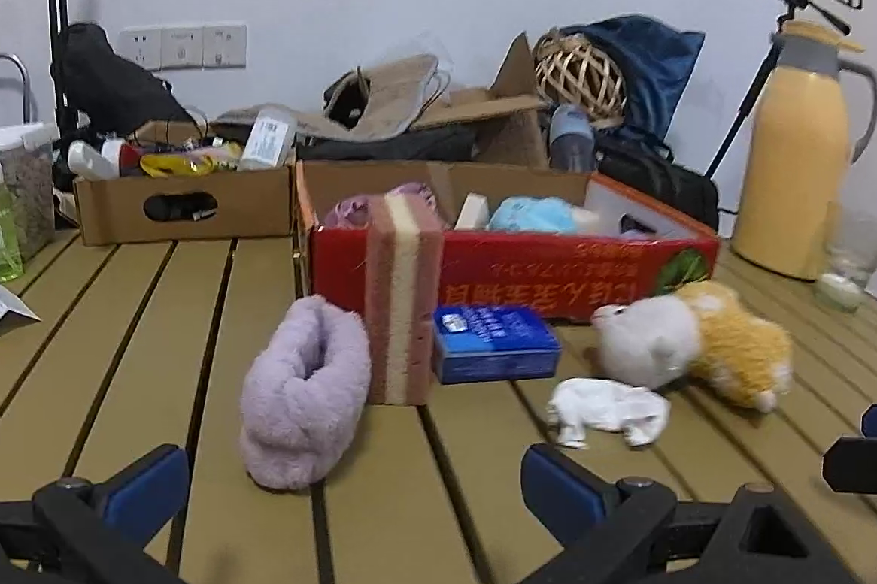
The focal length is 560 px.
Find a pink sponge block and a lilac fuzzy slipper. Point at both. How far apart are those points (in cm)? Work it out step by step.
Pink sponge block: at (404, 297), depth: about 26.6 cm
Lilac fuzzy slipper: at (306, 391), depth: about 21.3 cm
Offset across the image: about 5.6 cm
Depth offset = 26.6 - 21.3 = 5.3 cm
Straight-line distance = sqrt(offset across the image^2 + depth offset^2) = sqrt(5.6^2 + 5.3^2) = 7.7 cm
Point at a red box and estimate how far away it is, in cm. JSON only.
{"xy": [513, 270], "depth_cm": 35.9}
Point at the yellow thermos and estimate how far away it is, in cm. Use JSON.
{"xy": [802, 146], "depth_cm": 46.2}
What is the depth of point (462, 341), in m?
0.309
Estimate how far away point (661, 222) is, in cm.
45.2
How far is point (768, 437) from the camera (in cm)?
26.2
